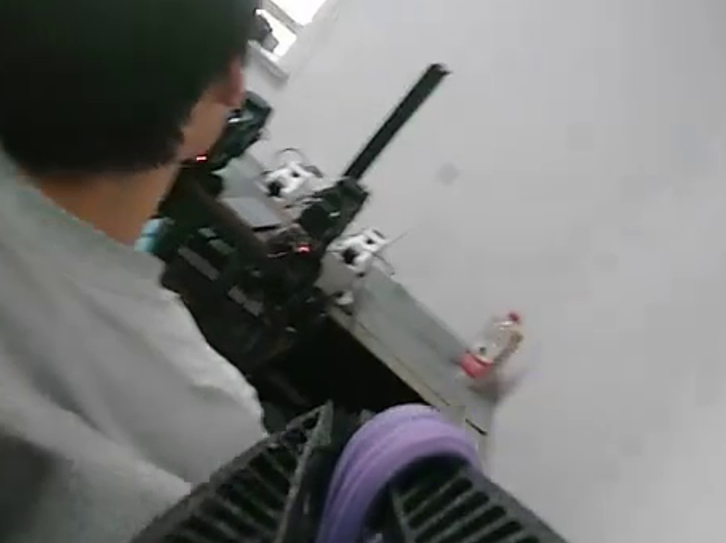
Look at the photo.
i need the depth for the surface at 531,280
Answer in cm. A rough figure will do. Maybe 214 cm.
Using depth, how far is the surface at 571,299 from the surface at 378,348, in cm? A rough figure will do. 75 cm or so.
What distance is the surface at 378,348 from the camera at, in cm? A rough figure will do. The camera is 166 cm from the surface at 378,348.
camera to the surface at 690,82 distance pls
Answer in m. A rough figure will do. The camera is 2.00 m from the surface at 690,82.
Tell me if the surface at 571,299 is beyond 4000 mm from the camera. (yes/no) No.
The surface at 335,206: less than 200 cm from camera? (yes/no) Yes.
